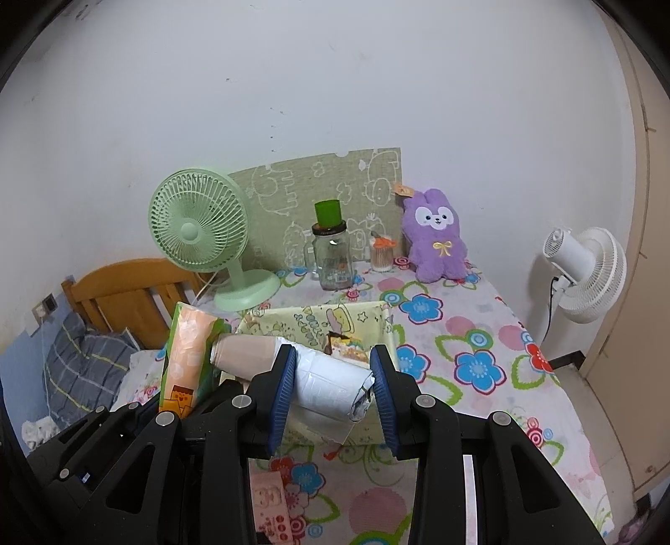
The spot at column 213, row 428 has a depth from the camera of six centimetres.
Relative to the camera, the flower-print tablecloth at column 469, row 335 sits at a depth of thirty-seven centimetres.
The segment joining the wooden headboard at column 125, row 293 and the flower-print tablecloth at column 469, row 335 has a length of one hundred five centimetres.
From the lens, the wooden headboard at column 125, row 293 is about seventy-three centimetres away.
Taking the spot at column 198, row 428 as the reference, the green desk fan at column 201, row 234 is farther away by thirty-five centimetres.
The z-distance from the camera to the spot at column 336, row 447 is twenty-six centimetres.
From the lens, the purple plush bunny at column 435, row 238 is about fifty-one centimetres away.
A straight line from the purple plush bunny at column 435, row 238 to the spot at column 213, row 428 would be fifty-three centimetres long.
